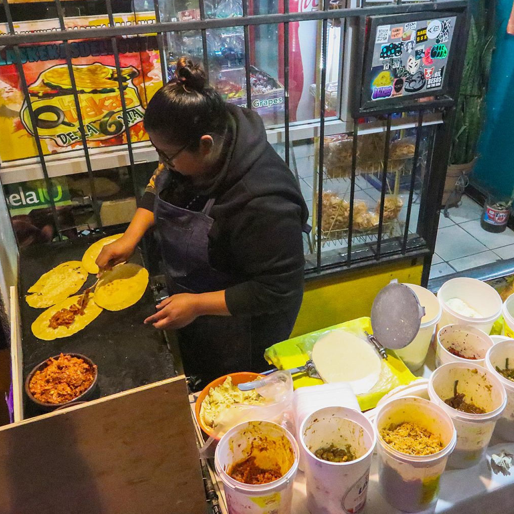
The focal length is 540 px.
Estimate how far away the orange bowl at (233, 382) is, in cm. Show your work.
Edge pixels: (258, 373), (203, 436)
True size ≈ 23.1 cm
Size in pixels = sqrt((258 - 203)^2 + (436 - 373)^2) = 84 px
Depth = focal length * true size / size in pixels = 540 * 23.1 / 84 = 148.5 cm
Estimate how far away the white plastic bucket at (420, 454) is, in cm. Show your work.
Edge pixels: (415, 396), (415, 513)
True size ≈ 27.0 cm
Size in pixels = 513 - 396 = 117 px
Depth = focal length * true size / size in pixels = 540 * 27.0 / 117 = 124.6 cm
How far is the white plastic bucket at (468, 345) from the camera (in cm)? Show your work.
Edge pixels: (435, 343), (493, 343)
True size ≈ 16.8 cm
Size in pixels = 493 - 435 = 58 px
Depth = focal length * true size / size in pixels = 540 * 16.8 / 58 = 156.4 cm
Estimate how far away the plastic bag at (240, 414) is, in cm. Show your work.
Edge pixels: (216, 420), (293, 419)
True size ≈ 19.0 cm
Size in pixels = sqrt((293 - 216)^2 + (420 - 419)^2) = 77 px
Depth = focal length * true size / size in pixels = 540 * 19.0 / 77 = 133.2 cm
